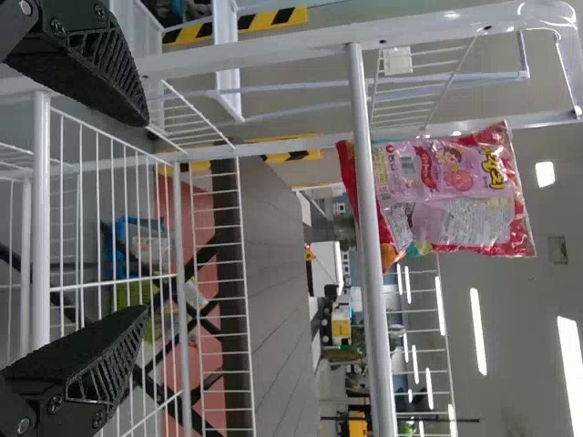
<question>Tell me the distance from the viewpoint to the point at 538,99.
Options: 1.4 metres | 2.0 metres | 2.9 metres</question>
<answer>1.4 metres</answer>
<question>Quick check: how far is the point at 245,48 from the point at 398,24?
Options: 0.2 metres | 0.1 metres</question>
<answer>0.1 metres</answer>
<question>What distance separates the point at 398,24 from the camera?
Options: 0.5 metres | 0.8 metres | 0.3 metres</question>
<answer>0.3 metres</answer>
